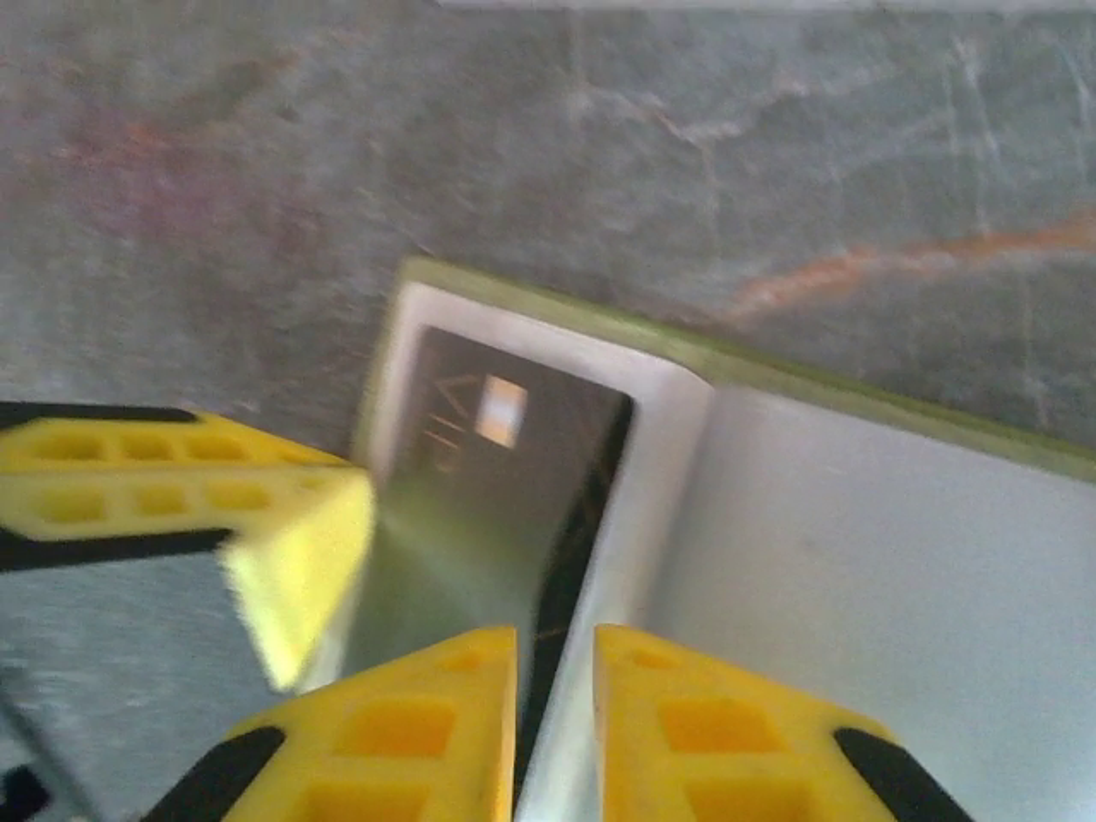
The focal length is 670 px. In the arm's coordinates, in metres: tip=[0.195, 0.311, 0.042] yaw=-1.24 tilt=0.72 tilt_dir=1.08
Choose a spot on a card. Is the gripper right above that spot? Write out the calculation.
Card: at (497, 497)
Going straight down, the gripper lands at: (616, 625)
Offset right in the picture ~ -0.024 m
Offset up in the picture ~ 0.020 m
Picture right, in the arm's axes = (cos(yaw), sin(yaw)) = (cos(-1.24), sin(-1.24)) = (0.325, -0.946)
Picture up, in the arm's axes = (-sin(yaw), cos(yaw)) = (0.946, 0.325)
Move = offset right * picture right + offset up * picture up = -0.024 * (0.325, -0.946) + 0.020 * (0.946, 0.325) = (0.011, 0.029) m
Target = tip + move = (0.195, 0.311) + (0.011, 0.029) = (0.206, 0.340) m
Length of the move = sqrt(0.011**2 + 0.029**2) = 0.031 m
Lined up (within 0.02 m)? 0.031 >= 0.02, so no
